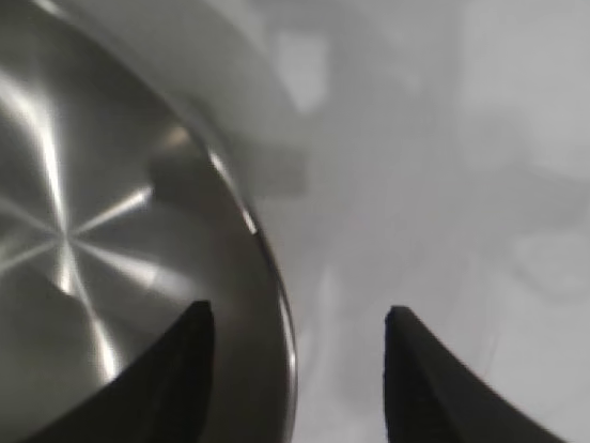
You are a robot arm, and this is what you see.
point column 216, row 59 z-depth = 8.5 inches
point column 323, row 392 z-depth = 9.5 inches
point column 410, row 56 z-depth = 8.0 inches
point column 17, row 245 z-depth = 8.8 inches
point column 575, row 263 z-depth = 8.3 inches
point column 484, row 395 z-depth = 3.4 inches
